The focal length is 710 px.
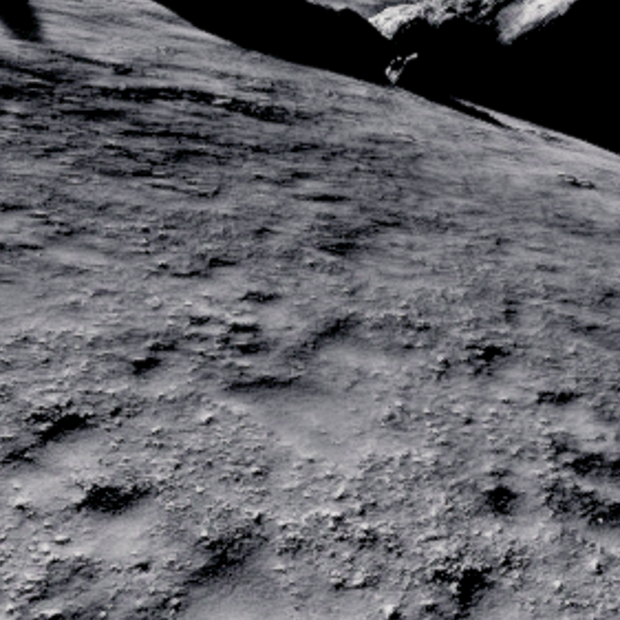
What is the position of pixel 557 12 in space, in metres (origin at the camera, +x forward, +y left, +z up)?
(28.06, -9.82, 11.92)

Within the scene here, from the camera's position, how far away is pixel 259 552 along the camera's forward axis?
20.4 feet

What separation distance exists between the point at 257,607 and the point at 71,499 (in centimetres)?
188

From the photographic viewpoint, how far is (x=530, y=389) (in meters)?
9.41

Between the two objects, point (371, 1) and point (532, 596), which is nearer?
point (532, 596)

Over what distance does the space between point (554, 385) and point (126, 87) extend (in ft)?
38.0

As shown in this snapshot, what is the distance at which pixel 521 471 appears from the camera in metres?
7.98

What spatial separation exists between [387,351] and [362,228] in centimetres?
370

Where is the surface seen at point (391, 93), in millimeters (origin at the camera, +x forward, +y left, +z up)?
(21922, -2526, 6789)

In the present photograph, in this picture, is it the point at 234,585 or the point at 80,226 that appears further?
the point at 80,226

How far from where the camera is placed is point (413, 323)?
10.2m

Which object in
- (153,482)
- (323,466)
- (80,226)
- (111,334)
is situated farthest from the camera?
(80,226)

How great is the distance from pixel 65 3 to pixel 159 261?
47.8 ft

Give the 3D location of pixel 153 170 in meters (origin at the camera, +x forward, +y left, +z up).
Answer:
(12.53, 2.82, 2.52)

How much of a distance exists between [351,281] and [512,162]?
932cm

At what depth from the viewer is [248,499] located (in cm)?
669

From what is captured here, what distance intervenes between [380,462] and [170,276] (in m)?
4.04

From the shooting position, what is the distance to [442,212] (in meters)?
14.0

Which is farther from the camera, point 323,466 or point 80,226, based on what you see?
point 80,226

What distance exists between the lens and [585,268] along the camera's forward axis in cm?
1324

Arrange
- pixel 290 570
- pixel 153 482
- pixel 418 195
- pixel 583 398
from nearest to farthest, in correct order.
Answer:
1. pixel 290 570
2. pixel 153 482
3. pixel 583 398
4. pixel 418 195

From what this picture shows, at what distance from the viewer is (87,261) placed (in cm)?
960

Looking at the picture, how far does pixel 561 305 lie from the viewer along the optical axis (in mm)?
11676
